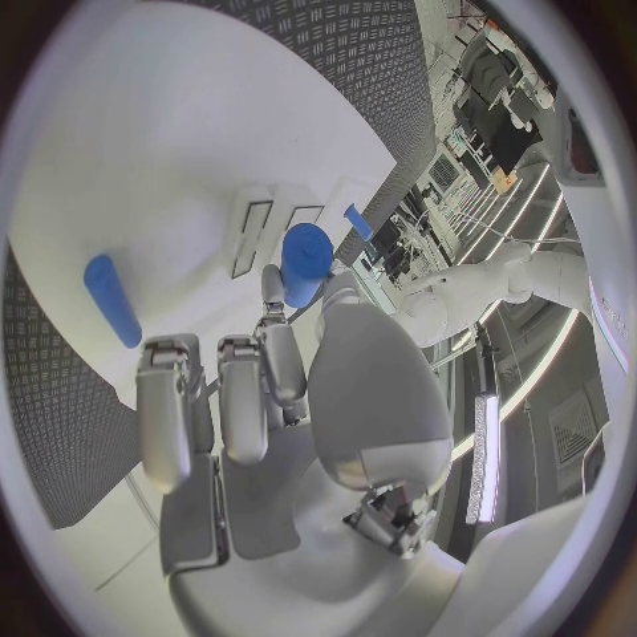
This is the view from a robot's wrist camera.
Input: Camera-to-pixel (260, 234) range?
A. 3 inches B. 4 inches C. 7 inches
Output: B
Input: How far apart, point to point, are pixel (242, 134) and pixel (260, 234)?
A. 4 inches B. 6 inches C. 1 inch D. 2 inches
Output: D
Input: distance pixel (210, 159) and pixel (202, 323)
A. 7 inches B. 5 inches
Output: B
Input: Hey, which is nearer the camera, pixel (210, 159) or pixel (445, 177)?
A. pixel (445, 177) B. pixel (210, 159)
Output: B
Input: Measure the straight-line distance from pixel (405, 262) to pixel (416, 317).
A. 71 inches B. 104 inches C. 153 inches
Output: A
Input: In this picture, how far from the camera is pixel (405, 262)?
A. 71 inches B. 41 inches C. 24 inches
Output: A
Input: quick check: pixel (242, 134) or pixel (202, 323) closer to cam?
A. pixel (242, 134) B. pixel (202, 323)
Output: A
